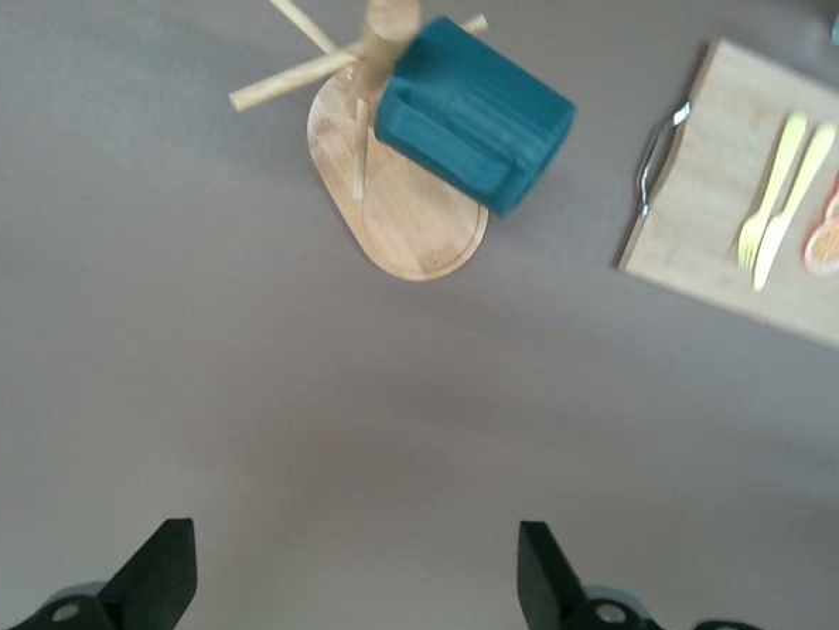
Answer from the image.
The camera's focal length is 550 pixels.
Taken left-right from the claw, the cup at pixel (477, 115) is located six centimetres to the right.
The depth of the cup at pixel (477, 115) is twenty-nine centimetres.
